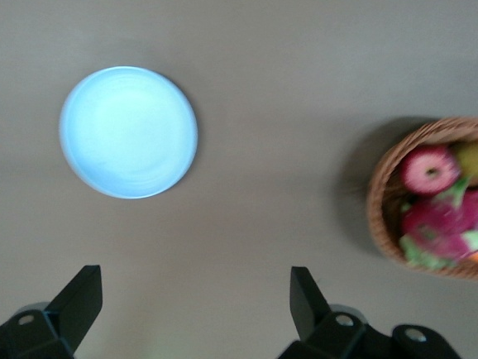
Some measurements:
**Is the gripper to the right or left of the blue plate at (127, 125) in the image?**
right

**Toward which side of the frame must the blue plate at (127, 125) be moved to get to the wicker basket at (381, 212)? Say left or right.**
right

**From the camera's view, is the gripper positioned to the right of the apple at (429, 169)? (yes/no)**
no

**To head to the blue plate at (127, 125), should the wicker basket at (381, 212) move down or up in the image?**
up

